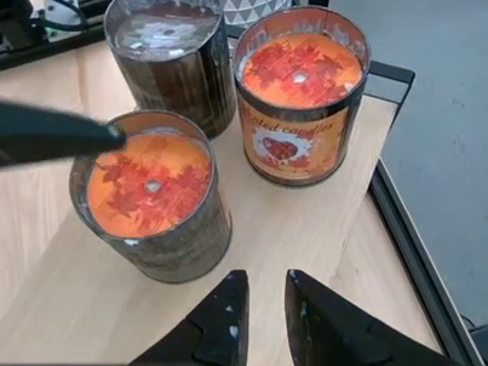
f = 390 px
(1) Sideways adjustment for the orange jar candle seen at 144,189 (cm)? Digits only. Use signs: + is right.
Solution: -5.2
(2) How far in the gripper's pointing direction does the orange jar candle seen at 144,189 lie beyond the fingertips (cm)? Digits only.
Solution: 9.5
